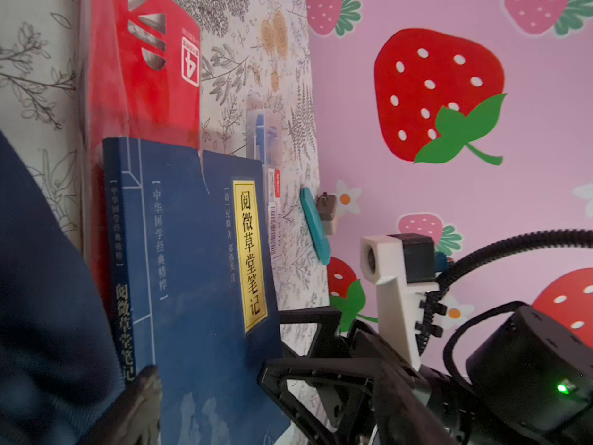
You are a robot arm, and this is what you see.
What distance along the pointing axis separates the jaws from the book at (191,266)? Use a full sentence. The gripper's remaining advance to be level with the book at (191,266) is 6.6 cm.
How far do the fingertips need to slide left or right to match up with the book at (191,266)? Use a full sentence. The off-center distance of the book at (191,266) from the gripper centerline is 3.6 cm to the left.
